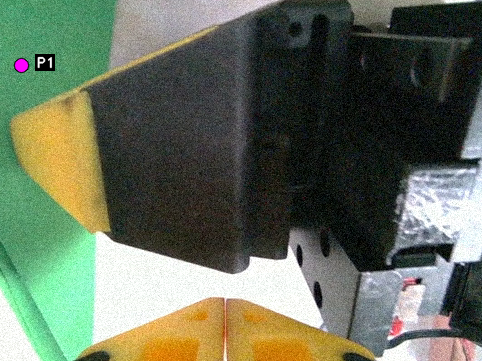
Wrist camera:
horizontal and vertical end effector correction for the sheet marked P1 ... left 5.7 cm, up 5.9 cm
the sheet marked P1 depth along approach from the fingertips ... 3.3 cm
